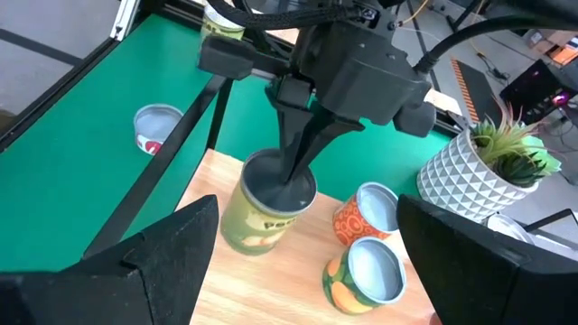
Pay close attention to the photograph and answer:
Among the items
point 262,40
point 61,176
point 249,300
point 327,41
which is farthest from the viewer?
point 262,40

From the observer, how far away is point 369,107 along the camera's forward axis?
0.16 metres

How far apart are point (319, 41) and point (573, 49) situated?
5.31m

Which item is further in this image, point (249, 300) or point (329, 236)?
point (329, 236)

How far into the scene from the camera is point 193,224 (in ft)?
0.27

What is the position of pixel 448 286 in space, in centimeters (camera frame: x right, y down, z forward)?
(4.4, 3.5, 8.0)

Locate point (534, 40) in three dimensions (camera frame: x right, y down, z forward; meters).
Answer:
(3.811, -1.853, 4.473)

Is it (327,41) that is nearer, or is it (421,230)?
(421,230)

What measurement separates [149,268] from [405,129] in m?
0.21

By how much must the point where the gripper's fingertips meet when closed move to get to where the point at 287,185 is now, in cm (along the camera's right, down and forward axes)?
(-1.0, 0.3, 14.3)

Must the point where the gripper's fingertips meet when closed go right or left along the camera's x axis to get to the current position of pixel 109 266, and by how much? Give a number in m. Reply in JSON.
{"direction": "left", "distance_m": 0.046}

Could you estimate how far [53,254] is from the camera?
10.98 inches

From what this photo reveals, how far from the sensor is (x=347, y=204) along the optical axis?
13.58 inches

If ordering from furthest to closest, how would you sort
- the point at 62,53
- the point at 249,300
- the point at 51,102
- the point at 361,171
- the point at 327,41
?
the point at 62,53, the point at 361,171, the point at 51,102, the point at 249,300, the point at 327,41

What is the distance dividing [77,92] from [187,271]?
1.383 feet

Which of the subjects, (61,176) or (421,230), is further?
(61,176)

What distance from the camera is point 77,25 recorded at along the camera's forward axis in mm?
1629

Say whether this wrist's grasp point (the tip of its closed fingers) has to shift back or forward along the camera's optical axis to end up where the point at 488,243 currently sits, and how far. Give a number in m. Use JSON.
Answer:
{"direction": "back", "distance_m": 0.041}

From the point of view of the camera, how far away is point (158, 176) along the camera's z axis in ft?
0.57

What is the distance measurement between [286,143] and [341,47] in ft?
0.30

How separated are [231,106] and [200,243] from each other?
16.25 inches

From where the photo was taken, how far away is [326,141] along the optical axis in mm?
230

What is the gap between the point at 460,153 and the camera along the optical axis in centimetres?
45.2

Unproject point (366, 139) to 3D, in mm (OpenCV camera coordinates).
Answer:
(150, -40, 555)

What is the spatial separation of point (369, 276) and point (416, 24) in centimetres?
399.6

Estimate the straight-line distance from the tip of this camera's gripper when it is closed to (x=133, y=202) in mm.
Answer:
105

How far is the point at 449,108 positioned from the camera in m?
0.74
